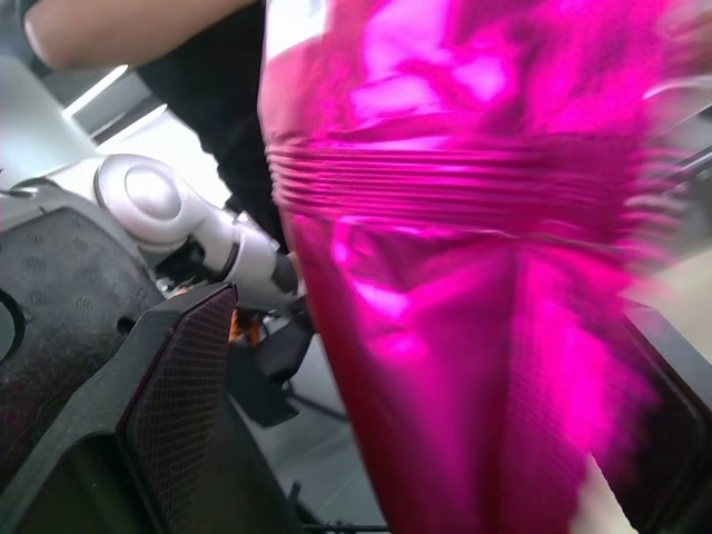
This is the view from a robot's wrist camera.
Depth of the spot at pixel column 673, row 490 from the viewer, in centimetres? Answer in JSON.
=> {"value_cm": 6.5}
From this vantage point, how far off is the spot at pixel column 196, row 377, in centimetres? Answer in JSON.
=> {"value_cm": 7.9}
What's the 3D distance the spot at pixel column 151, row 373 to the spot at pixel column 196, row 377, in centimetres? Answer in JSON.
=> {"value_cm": 1.5}
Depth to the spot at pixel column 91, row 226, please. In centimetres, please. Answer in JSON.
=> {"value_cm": 20.9}
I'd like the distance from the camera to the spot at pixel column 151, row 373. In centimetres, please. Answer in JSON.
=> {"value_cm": 6.5}
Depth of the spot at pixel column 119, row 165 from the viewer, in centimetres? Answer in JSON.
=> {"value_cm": 27.8}
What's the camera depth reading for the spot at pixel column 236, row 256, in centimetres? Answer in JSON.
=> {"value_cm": 35.1}
